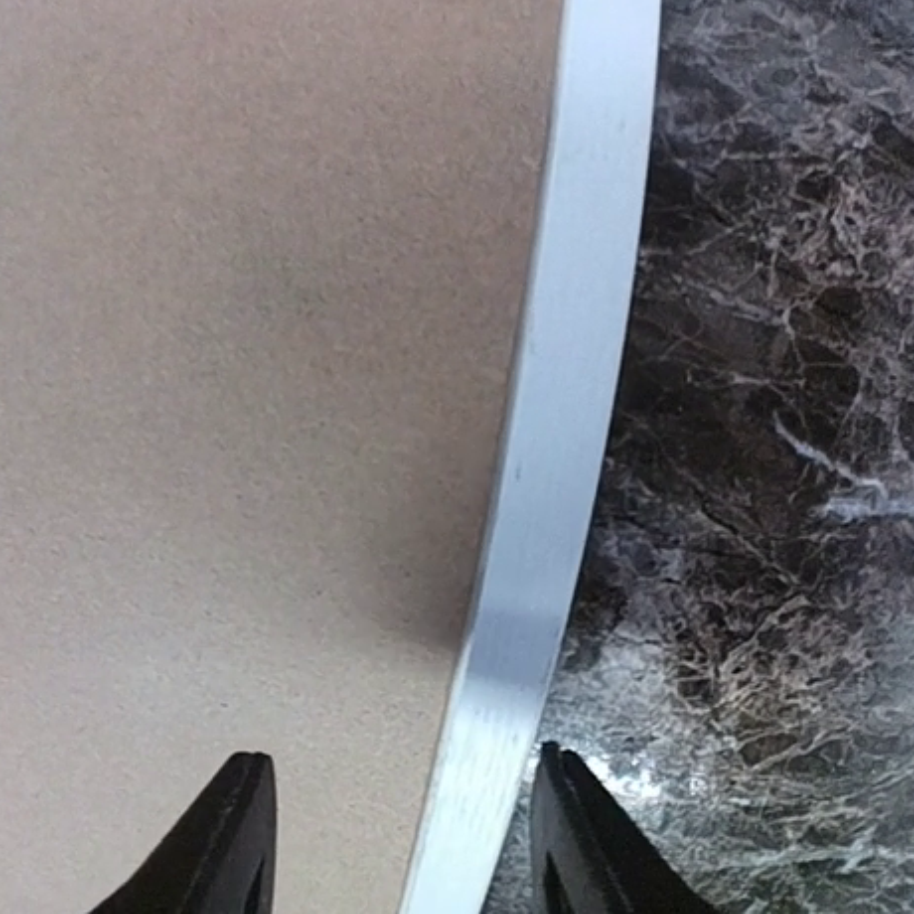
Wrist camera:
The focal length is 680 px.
**How would you describe where the brown backing board located at <155, 257> is, relative to the fingers, on all three gripper axes? A rough figure will do. Reply in plain English.**
Go 2 inches left, 3 inches up and 3 inches forward.

